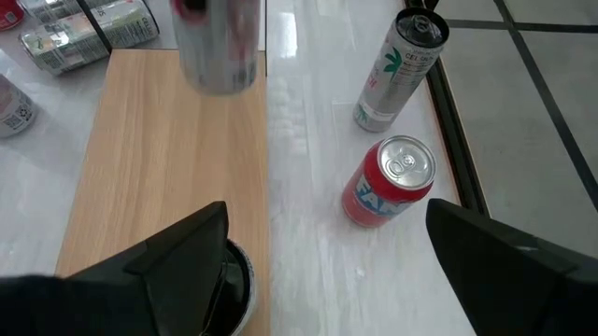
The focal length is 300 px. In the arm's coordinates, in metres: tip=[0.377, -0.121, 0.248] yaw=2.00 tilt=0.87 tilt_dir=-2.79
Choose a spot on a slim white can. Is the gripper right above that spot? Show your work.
Slim white can: at (401, 69)
Spot straight below the gripper: (288, 295)
Error right in the image ≈ 0.106 m
Error up in the image ≈ 0.207 m
Image right, in the arm's axes = (cos(yaw), sin(yaw)) = (cos(2.00), sin(2.00)) = (-0.416, 0.909)
Image up, in the arm's axes = (-sin(yaw), cos(yaw)) = (-0.909, -0.416)
Move = error right × image right + error up × image up = 0.106 × (-0.416, 0.909) + 0.207 × (-0.909, -0.416) = (-0.232, 0.010) m
Goal = tip + move = (0.377, -0.121) + (-0.232, 0.010) = (0.145, -0.111) m
Distance to move = √((-0.232)² + 0.010²) = 0.232 m
Lined up (within 0.02 m)? 0.232 ≥ 0.02, so no
